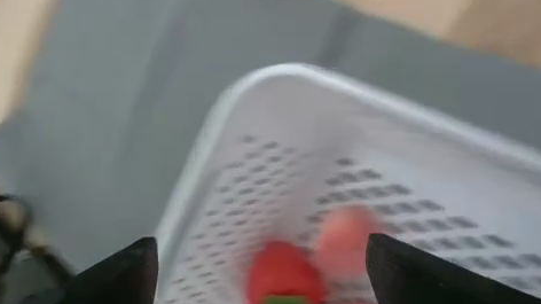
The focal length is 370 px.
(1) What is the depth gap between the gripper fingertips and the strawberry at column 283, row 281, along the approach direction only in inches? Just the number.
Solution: 2.0
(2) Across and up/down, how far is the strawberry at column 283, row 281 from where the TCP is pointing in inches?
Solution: 0.6 to the right, then 1.8 down
